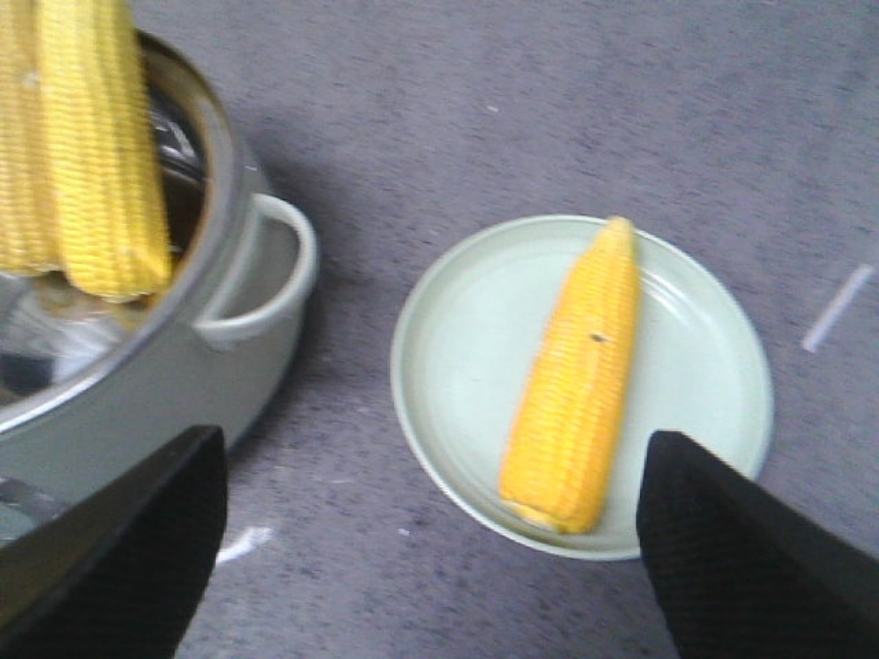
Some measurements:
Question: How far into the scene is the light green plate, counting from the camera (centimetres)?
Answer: 39.9 cm

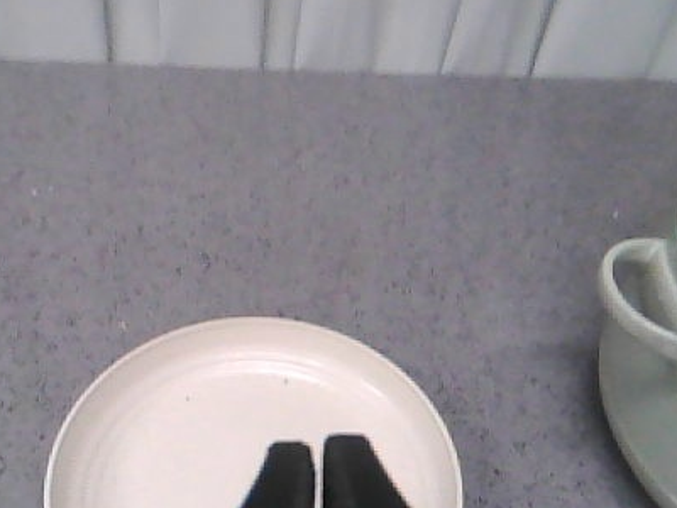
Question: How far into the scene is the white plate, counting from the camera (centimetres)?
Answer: 42.0 cm

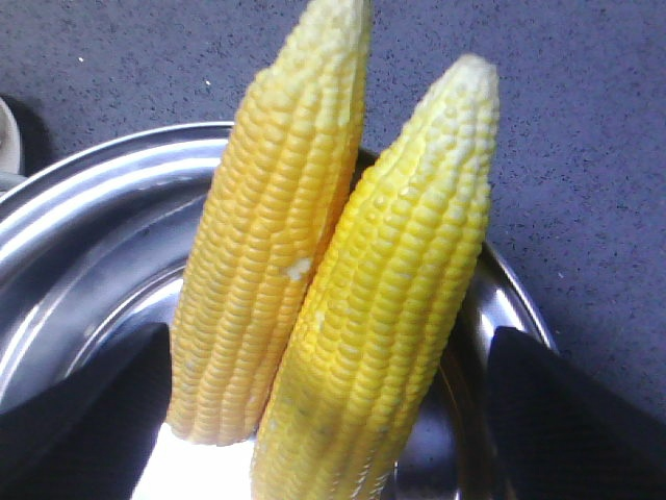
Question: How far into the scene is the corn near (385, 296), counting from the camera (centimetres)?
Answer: 13.0 cm

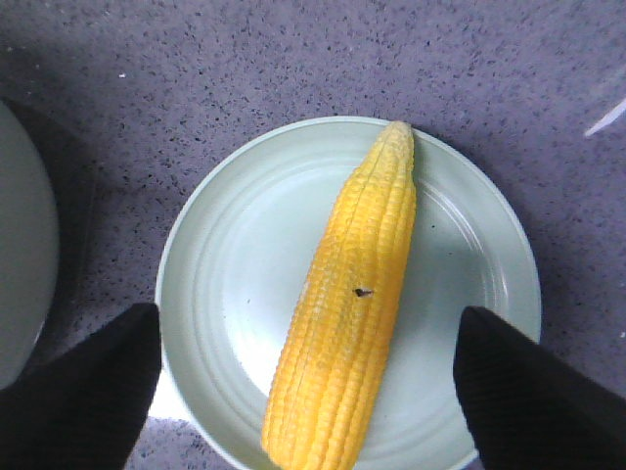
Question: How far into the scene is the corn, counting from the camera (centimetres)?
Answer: 22.2 cm

